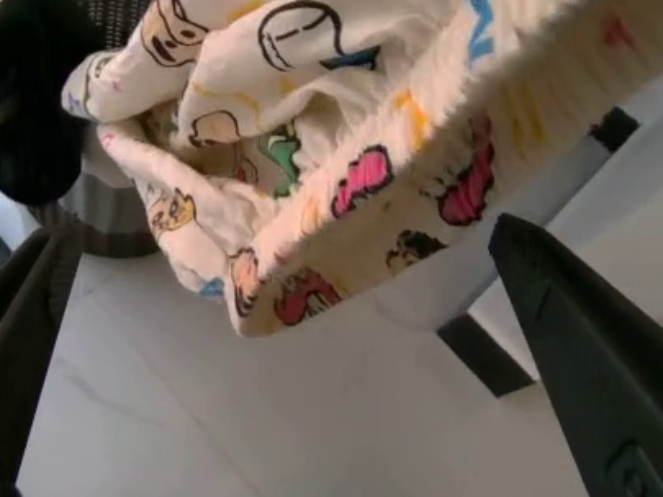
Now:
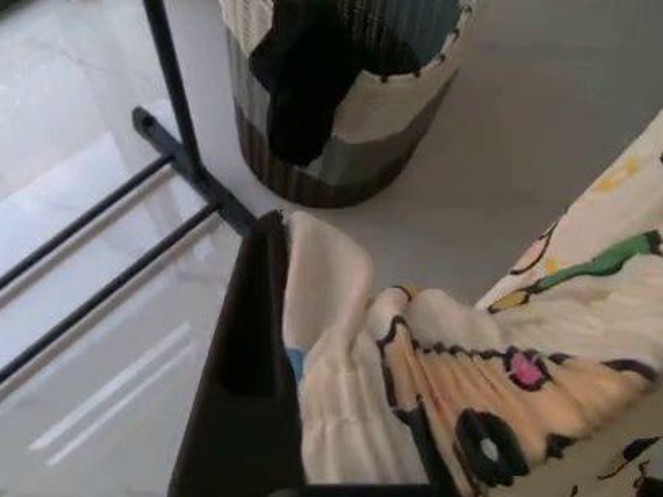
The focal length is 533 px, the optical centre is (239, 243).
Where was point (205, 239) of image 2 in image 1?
out of view
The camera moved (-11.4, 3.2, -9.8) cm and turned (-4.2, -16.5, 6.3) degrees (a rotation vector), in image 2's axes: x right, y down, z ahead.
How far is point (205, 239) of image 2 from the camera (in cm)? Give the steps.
In image 1: out of view, so can't triangulate
Estimated depth ≈ 92.2 cm
